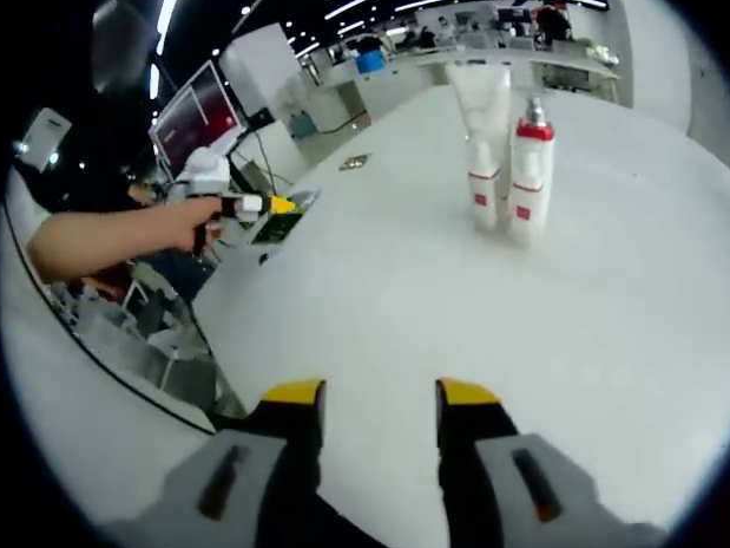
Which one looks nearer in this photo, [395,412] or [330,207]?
[395,412]

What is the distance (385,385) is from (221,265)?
45.3 centimetres

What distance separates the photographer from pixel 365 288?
0.290 m

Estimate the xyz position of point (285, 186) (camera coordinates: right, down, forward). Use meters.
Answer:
(-0.688, -0.753, 1.964)

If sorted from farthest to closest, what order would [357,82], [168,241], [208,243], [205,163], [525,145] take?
1. [357,82]
2. [208,243]
3. [205,163]
4. [168,241]
5. [525,145]

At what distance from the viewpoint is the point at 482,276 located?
237 millimetres

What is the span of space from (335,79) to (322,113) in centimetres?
65.7

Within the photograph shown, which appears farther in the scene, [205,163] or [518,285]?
[205,163]

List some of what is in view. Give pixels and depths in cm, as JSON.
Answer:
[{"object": "tube", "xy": [485, 136], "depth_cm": 19.5}, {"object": "red-capped bottle", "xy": [528, 171], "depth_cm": 16.6}]

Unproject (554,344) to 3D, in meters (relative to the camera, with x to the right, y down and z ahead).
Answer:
(0.168, 0.064, 0.166)

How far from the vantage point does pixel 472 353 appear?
19.7 centimetres

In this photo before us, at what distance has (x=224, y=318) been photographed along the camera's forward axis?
36.5 centimetres

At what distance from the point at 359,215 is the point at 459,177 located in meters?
0.172

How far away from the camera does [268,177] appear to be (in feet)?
5.938

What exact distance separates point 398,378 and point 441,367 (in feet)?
0.134

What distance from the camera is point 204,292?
1.475 ft

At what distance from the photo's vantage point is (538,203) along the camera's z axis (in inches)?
7.22

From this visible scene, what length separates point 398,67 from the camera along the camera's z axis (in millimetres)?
1917
